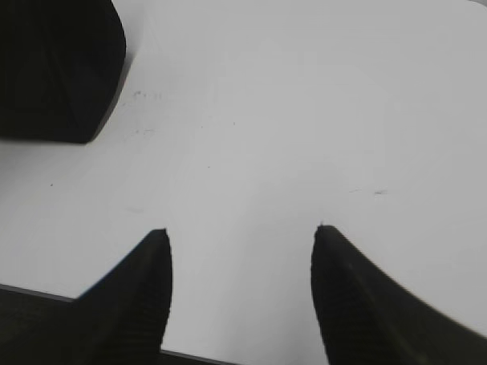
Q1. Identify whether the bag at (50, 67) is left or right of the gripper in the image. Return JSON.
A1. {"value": "left"}

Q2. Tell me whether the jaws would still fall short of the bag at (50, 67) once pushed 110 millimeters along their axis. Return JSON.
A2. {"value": true}

